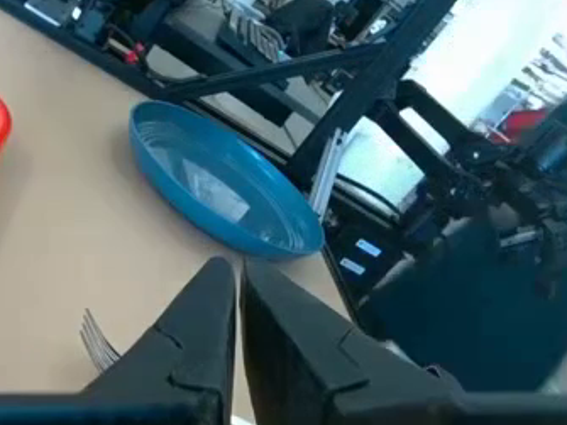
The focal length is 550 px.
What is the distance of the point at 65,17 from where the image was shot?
0.682 m

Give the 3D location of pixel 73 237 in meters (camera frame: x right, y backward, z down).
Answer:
(-0.154, -0.384, 0.019)

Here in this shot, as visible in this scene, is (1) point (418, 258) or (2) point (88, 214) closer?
(2) point (88, 214)

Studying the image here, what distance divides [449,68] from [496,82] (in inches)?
12.99

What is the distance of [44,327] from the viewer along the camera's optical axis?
300 mm

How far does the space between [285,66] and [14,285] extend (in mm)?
560

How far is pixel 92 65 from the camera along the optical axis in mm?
699

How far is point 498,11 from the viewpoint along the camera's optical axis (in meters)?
3.990

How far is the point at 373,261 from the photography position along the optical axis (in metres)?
0.928

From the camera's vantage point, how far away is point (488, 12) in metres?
4.007

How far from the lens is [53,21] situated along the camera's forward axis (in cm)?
67.5

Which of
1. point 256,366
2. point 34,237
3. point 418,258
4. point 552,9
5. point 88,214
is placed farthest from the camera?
point 552,9

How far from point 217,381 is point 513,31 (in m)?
4.438

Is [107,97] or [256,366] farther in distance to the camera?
[107,97]

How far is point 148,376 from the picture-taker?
60 mm

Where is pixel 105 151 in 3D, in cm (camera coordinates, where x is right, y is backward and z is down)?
(-17.9, -53.0, -6.1)

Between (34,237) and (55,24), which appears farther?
(55,24)

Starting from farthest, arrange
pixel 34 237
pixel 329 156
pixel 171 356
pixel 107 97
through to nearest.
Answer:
pixel 329 156 → pixel 107 97 → pixel 34 237 → pixel 171 356

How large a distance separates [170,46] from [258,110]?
207 millimetres

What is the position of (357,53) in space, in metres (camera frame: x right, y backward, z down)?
(0.100, -0.787, -0.224)

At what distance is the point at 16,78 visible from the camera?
521 millimetres

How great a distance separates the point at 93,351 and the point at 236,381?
0.111 metres

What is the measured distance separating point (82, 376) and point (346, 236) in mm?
644
